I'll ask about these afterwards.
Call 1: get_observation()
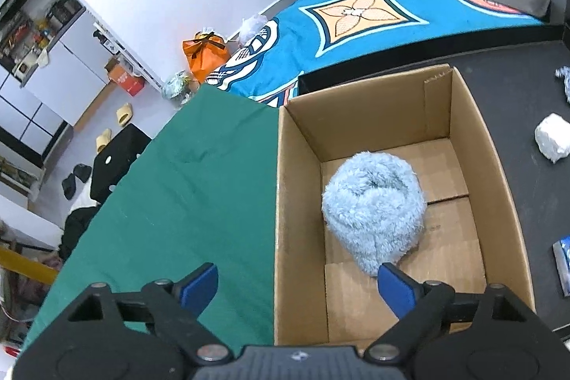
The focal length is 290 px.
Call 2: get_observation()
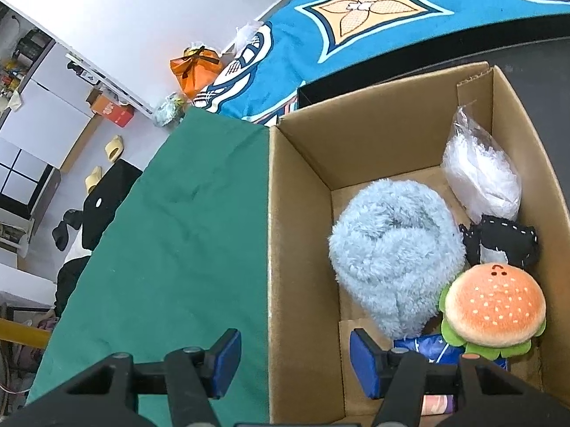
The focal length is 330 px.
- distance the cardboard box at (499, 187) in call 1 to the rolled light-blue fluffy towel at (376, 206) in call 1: 8.1 cm.
